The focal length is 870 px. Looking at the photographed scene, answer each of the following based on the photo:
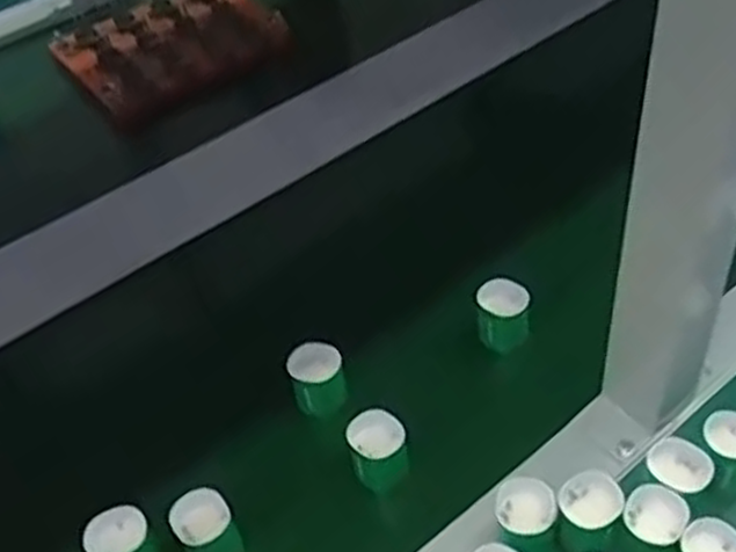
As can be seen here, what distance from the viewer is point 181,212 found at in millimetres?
846

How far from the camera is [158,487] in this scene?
0.794m

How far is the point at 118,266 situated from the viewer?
83.4 centimetres

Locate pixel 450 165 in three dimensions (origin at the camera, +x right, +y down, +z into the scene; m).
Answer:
(0.063, -0.084, 0.660)

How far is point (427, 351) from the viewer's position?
0.720m

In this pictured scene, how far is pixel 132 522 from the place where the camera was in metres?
0.451

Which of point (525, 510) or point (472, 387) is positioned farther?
point (472, 387)

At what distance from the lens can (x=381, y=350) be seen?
74.2 centimetres

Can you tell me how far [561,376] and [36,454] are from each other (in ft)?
1.548

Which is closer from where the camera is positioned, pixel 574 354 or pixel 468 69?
pixel 574 354

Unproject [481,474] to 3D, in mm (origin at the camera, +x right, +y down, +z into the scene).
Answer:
(93, 162, 704)

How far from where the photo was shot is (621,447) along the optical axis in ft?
1.517

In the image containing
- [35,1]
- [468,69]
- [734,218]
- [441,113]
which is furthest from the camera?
[35,1]

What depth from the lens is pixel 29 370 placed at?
79.0cm

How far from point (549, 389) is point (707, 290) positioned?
0.849 ft

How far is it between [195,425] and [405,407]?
0.201 metres

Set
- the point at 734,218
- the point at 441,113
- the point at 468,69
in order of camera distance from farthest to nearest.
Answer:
1. the point at 468,69
2. the point at 441,113
3. the point at 734,218

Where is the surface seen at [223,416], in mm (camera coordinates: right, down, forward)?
(-132, 128, 796)

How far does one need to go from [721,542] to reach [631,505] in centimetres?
4.3

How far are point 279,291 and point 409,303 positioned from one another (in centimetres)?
12.4

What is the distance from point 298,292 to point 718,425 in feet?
1.355

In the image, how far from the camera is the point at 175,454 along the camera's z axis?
798 millimetres
